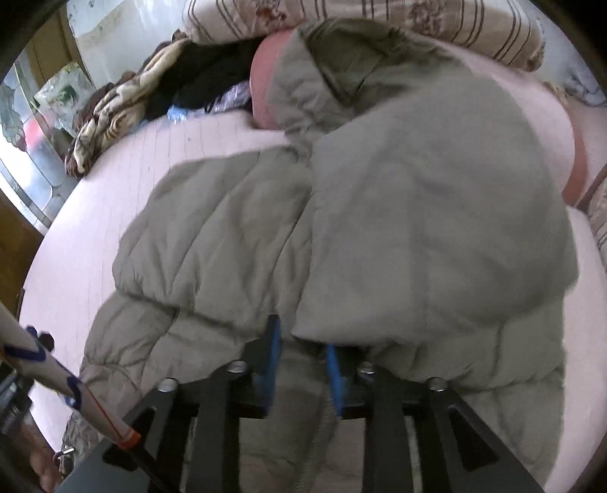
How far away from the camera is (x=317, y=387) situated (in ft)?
0.479

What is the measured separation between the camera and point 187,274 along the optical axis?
0.156 meters

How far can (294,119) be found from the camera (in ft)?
0.846

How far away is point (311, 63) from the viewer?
20.3cm

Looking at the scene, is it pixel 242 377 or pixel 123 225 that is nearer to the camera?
pixel 242 377

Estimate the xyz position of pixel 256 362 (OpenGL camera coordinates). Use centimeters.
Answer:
(-1.7, -3.9, -8.3)

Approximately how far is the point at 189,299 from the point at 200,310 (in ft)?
0.042

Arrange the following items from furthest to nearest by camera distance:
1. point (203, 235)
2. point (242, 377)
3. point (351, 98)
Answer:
point (351, 98), point (203, 235), point (242, 377)

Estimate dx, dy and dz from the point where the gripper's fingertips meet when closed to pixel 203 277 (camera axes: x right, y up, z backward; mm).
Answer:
(-69, 26, -25)

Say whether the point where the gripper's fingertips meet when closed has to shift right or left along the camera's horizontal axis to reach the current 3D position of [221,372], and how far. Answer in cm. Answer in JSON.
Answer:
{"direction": "left", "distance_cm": 2.9}

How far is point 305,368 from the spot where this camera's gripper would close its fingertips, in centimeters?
4.6

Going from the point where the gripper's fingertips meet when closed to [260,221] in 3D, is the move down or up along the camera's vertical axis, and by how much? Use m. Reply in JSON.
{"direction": "up", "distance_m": 0.069}

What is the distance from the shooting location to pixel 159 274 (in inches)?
6.39

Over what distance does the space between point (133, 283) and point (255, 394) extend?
171mm

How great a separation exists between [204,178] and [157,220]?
63 mm

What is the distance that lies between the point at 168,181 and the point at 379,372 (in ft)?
0.896

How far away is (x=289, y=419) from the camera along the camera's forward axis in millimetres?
133

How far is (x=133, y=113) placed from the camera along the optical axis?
1.404 feet

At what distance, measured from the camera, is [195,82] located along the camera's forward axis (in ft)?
1.310

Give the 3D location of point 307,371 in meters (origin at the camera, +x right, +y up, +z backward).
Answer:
(0.006, -0.078, -0.153)

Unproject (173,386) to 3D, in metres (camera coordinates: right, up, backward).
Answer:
(-0.044, -0.044, -0.064)

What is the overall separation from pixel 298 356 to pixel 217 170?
0.625 feet

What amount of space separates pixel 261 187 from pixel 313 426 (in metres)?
0.199

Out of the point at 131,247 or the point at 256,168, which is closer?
the point at 131,247

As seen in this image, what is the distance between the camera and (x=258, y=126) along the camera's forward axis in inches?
16.33

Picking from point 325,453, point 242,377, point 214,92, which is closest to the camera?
point 242,377

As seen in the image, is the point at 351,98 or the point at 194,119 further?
the point at 194,119
